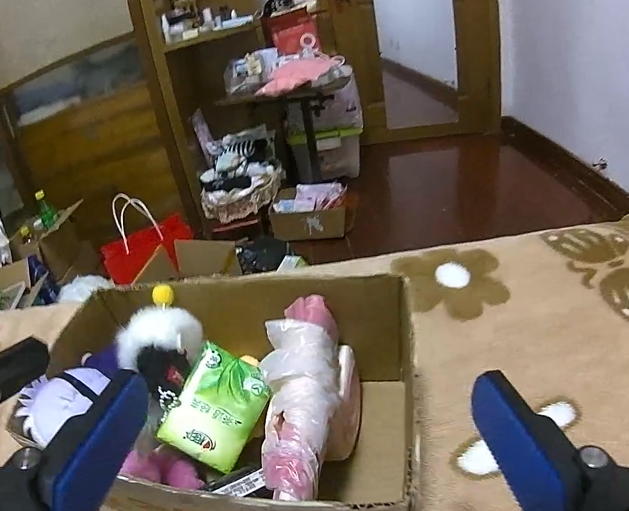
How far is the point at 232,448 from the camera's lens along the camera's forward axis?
21.9 cm

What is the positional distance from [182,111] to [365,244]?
2.449ft

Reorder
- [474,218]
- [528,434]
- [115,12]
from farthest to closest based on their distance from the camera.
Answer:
[474,218] > [115,12] > [528,434]

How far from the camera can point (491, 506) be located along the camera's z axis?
0.195 metres

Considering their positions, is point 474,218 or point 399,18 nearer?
point 474,218

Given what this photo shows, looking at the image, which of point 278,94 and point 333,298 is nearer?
point 333,298

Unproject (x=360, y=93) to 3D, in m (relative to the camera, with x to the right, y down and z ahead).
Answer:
(0.218, -0.770, 1.757)

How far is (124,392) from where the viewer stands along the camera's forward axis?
90mm

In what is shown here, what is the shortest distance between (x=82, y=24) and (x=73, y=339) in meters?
1.198

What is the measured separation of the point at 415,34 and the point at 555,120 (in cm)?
77.4

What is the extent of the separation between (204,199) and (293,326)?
112.0 centimetres

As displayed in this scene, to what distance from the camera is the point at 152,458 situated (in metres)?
0.218

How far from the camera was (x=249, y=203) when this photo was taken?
4.037 ft

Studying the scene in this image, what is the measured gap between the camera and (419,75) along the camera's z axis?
177.6 centimetres

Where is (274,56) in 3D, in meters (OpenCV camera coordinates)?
(-0.125, -0.629, 1.135)

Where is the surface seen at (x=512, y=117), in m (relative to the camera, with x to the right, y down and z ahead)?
(1.058, -0.739, 1.831)

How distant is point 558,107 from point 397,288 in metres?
1.708

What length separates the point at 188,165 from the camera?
4.157ft

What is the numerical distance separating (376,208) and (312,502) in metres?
1.366

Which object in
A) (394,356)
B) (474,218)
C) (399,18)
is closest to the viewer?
(394,356)

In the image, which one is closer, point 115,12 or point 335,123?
point 115,12

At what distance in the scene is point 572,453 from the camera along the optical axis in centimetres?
6.4

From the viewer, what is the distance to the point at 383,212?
56.09 inches
